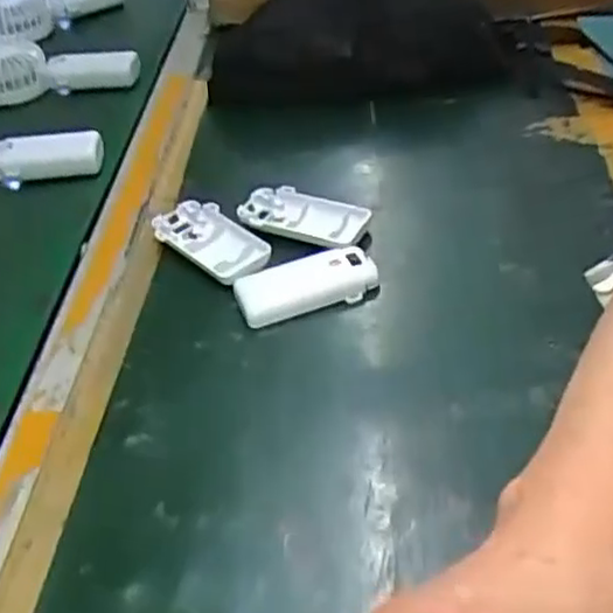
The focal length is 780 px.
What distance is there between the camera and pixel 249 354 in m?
0.492

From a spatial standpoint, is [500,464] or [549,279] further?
[549,279]

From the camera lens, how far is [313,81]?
2.392ft

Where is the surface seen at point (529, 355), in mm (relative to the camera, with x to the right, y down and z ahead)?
(134, 29, 471)

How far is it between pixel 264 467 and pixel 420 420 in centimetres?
9.0

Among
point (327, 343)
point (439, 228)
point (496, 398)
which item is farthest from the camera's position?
point (439, 228)

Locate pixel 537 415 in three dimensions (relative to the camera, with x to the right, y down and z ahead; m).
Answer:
(0.128, 0.060, 0.434)

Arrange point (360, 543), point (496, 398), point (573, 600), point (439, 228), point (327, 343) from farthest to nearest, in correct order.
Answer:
point (439, 228)
point (327, 343)
point (496, 398)
point (360, 543)
point (573, 600)

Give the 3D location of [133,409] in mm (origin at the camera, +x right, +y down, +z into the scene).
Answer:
(-102, 60, 463)

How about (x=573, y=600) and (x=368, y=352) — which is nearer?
(x=573, y=600)

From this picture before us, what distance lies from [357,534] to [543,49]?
575 millimetres

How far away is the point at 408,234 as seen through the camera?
56.3cm

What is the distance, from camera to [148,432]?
1.461 feet

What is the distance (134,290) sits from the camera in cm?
54.2

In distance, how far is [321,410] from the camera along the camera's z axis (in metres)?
0.444

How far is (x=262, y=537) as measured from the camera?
393 millimetres

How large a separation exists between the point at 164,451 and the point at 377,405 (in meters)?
0.121

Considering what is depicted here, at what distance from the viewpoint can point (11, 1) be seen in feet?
3.280

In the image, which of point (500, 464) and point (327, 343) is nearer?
point (500, 464)

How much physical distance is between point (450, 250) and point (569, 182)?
13.8 centimetres

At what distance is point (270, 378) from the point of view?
46.7 centimetres

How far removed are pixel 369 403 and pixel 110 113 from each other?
546 millimetres

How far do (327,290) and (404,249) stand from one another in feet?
0.229
